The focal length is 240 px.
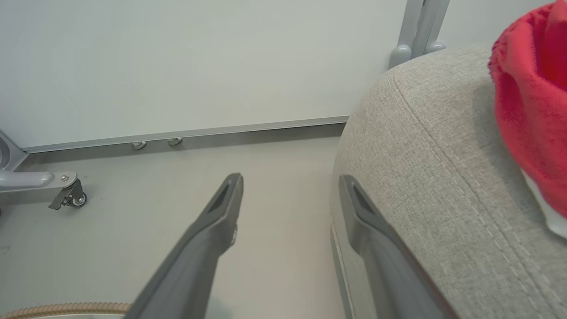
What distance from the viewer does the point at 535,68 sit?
0.106 meters

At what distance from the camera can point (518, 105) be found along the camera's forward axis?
11.1 centimetres

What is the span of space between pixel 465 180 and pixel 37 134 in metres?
0.838

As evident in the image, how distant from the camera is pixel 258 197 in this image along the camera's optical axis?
0.529 m

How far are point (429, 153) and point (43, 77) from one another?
2.237 feet

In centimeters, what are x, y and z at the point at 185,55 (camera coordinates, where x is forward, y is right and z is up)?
(45.8, -18.6, 19.9)

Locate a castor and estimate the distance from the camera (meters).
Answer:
[65, 193], 0.514 meters

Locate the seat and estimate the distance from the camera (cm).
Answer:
(439, 162), 14.9 cm

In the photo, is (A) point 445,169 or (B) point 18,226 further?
(B) point 18,226

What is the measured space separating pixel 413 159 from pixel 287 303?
1.070ft

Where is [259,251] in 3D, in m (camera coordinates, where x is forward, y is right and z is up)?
(0.444, -0.044, -0.171)

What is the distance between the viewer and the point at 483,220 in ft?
0.391

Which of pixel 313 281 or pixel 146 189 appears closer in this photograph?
pixel 313 281

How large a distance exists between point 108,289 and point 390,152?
51.7 centimetres

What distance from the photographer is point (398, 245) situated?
0.237ft

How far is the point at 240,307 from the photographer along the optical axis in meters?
0.382

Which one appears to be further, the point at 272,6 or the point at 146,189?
the point at 146,189

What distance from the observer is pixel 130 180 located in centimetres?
59.5

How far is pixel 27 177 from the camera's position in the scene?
1.648 ft
